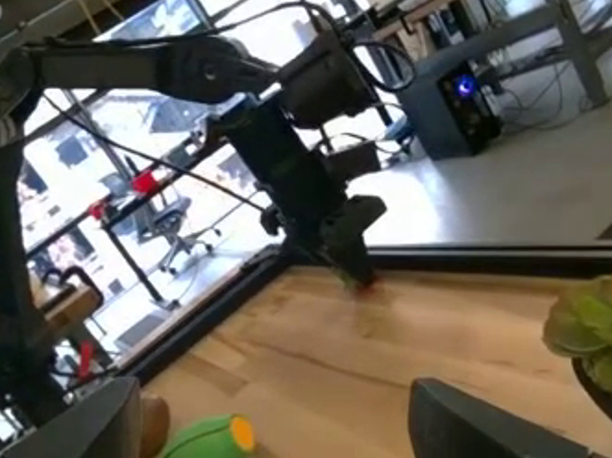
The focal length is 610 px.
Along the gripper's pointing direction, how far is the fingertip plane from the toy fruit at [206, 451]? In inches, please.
About 11.5 in.

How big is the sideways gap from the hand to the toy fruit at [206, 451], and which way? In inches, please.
1.3 in to the left.

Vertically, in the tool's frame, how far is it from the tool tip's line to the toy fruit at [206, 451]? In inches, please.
8.4 in down.

